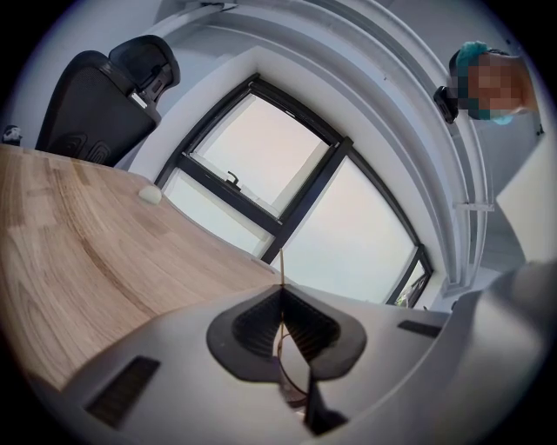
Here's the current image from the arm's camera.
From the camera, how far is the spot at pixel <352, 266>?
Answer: 103.6 cm, roughly.
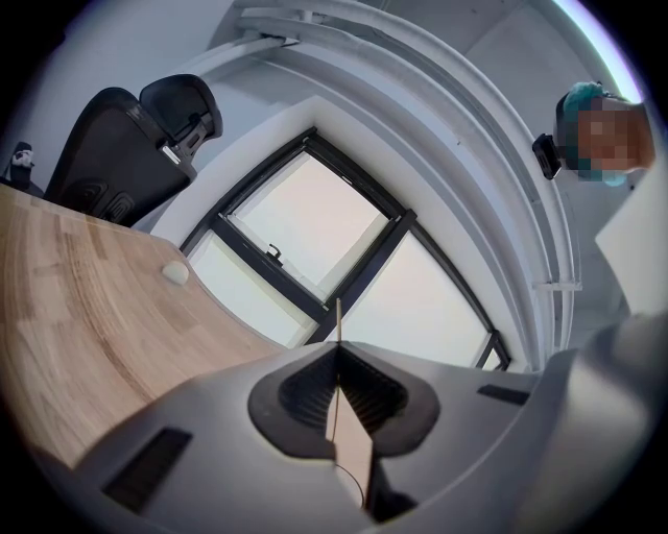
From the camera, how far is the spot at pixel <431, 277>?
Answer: 105.4 cm, roughly.
